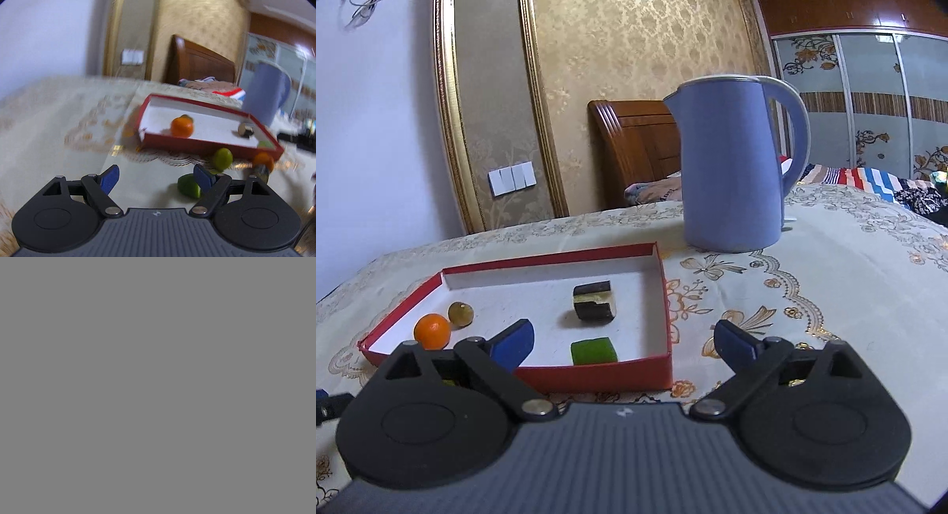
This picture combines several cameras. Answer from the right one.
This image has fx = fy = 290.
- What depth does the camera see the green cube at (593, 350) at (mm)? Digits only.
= 190
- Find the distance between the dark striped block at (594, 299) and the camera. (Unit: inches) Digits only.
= 10.2
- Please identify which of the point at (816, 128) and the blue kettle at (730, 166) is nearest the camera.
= blue kettle at (730, 166)
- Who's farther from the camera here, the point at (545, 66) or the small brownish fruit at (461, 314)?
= point at (545, 66)
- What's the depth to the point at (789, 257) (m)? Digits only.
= 0.323
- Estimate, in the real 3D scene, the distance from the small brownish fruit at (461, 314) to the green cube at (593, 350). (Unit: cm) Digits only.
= 18.4
